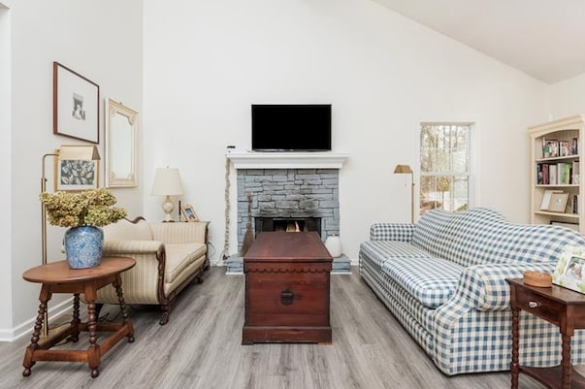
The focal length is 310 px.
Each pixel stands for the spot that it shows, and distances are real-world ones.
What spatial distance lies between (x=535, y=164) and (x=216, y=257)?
15.8ft

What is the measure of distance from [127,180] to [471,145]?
503cm

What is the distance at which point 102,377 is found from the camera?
73.2 inches

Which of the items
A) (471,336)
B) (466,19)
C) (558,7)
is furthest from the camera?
(466,19)

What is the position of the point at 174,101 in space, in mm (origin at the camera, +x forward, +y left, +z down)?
(4517, 1758, -1382)

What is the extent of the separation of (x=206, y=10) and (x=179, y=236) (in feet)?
10.8

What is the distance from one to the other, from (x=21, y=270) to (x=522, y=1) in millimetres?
5499

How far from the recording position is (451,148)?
477 centimetres

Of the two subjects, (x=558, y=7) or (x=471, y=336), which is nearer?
(x=471, y=336)

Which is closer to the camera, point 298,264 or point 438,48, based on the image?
point 298,264

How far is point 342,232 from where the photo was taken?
459cm

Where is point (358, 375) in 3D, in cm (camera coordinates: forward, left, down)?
(188, -40, 110)

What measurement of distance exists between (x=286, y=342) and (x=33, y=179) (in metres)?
2.44

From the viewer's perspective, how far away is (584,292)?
149 cm

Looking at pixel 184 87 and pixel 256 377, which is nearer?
pixel 256 377

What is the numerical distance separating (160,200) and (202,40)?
2.45m

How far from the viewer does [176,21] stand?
14.7ft

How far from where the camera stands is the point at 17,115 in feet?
7.76

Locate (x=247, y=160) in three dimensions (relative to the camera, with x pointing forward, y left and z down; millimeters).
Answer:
(4349, 637, -483)

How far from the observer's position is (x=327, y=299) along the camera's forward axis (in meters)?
2.26

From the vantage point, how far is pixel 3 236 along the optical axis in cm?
229

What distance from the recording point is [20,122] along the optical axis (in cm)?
239

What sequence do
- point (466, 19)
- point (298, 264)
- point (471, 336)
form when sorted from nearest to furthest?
point (471, 336), point (298, 264), point (466, 19)
